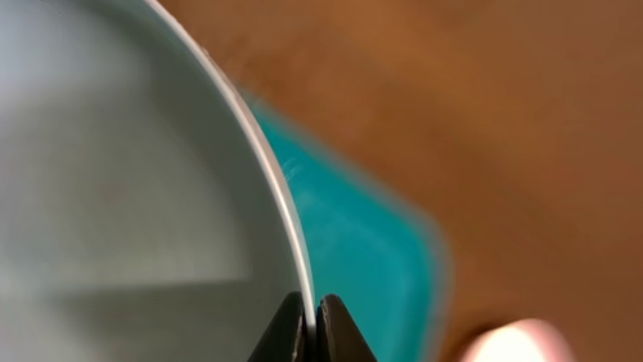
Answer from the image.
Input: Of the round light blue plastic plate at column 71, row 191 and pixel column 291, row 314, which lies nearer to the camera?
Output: Pixel column 291, row 314.
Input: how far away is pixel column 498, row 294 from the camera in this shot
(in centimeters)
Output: 40.5 cm.
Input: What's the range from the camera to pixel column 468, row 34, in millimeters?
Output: 425 mm.
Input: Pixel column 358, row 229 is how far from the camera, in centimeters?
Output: 31.2 cm.
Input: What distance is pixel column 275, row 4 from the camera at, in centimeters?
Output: 29.4 cm.
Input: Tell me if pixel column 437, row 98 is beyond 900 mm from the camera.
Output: Nope.
